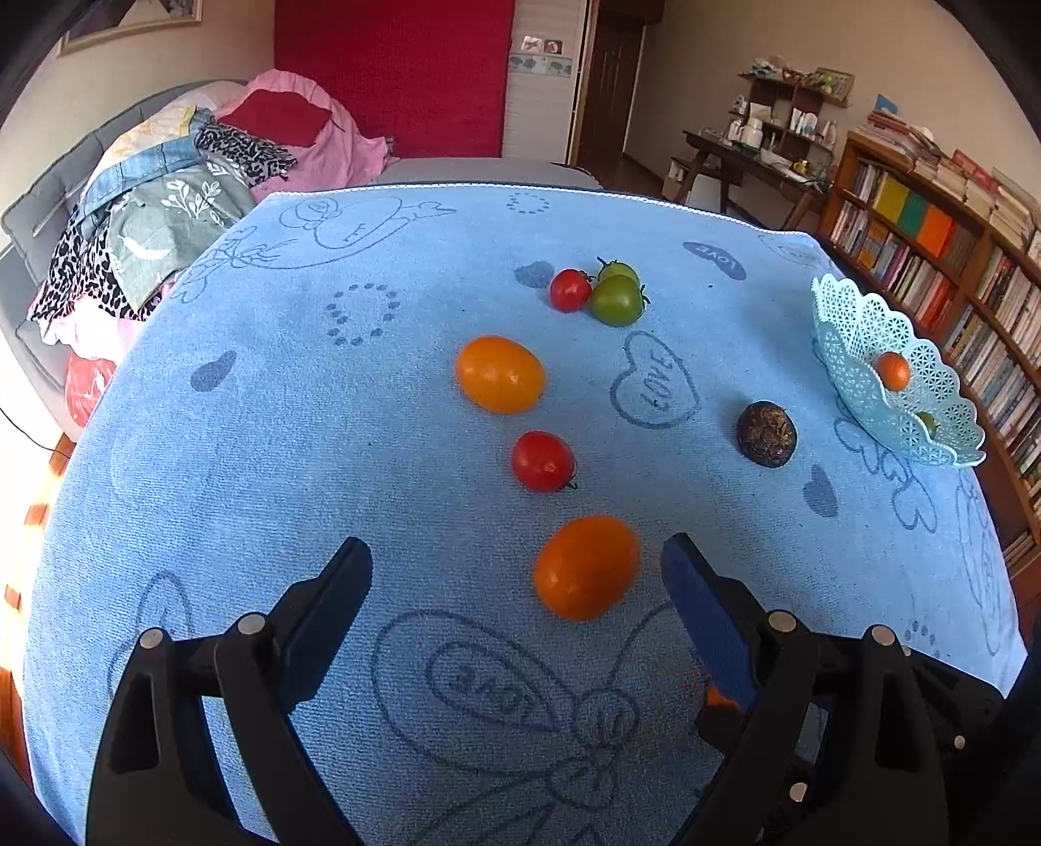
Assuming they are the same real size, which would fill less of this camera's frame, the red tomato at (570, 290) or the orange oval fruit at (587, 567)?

the red tomato

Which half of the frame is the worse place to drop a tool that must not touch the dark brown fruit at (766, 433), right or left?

right

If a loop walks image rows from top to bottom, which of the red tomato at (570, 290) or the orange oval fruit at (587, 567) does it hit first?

the red tomato

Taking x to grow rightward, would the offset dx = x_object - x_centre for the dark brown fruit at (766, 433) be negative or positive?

positive

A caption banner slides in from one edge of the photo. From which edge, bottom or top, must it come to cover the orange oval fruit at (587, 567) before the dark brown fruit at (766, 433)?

bottom

